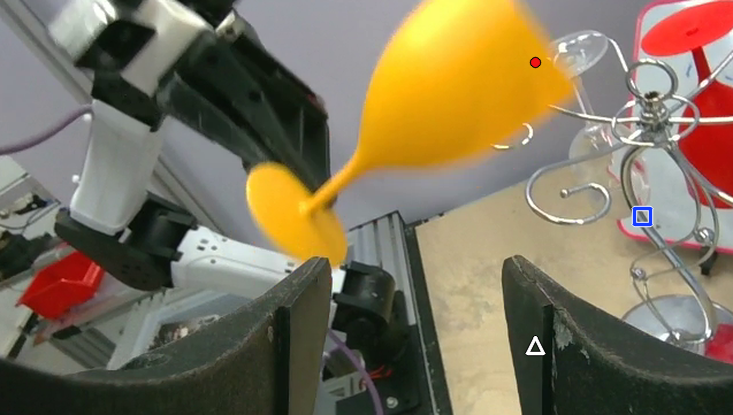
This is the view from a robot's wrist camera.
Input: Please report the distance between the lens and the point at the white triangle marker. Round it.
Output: 0.10 meters
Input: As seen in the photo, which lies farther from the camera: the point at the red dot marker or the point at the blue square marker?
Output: The point at the blue square marker
